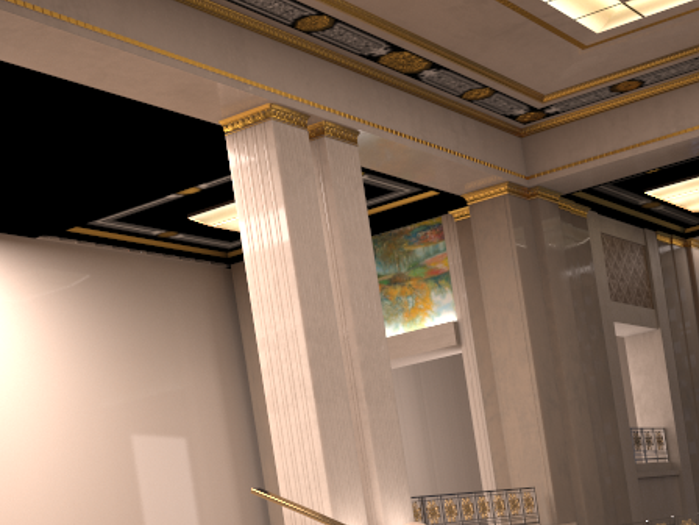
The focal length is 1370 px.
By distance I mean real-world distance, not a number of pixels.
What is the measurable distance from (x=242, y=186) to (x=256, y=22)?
1.82 metres

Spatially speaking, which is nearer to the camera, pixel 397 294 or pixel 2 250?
pixel 2 250

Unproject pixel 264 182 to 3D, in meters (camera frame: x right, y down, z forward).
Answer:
(-0.97, -0.90, 16.78)

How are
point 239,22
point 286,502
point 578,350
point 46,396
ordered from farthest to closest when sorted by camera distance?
point 578,350
point 46,396
point 239,22
point 286,502

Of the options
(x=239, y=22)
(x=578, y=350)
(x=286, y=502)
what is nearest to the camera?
(x=286, y=502)

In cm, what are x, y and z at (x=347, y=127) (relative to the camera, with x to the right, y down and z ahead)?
(0, -164, 1797)

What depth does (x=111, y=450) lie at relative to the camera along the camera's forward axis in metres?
21.2

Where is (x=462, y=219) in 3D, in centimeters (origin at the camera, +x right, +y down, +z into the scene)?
(183, -68, 2270)

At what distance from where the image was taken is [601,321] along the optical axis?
23.3 metres

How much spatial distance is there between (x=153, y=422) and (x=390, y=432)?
608 cm

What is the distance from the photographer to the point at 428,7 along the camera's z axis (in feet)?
56.4

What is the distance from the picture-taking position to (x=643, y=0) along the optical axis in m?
17.8

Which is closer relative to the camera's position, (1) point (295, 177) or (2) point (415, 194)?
(1) point (295, 177)

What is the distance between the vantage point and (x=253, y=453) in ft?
78.5

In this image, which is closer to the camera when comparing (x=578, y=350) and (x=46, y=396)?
(x=46, y=396)

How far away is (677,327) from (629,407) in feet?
9.40

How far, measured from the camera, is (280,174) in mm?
16656

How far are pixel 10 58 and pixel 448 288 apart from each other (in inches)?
386

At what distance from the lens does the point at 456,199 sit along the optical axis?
22.1 m

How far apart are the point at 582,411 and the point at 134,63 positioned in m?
9.70

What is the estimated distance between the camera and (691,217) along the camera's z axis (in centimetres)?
2632

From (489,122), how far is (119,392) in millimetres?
6952

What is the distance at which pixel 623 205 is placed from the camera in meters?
24.6
